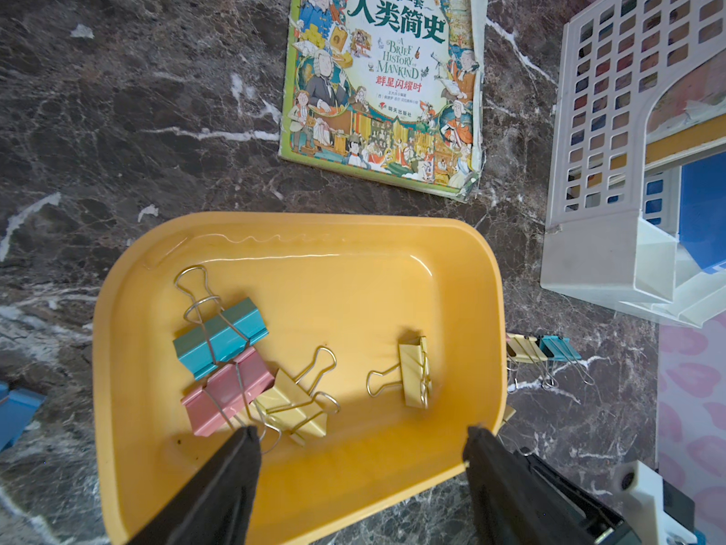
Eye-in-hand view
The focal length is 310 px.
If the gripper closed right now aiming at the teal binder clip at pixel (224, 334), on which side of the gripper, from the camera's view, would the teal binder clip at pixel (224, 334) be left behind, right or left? left
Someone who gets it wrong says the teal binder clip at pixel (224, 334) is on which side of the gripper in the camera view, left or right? right
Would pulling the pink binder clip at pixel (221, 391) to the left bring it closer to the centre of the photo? no
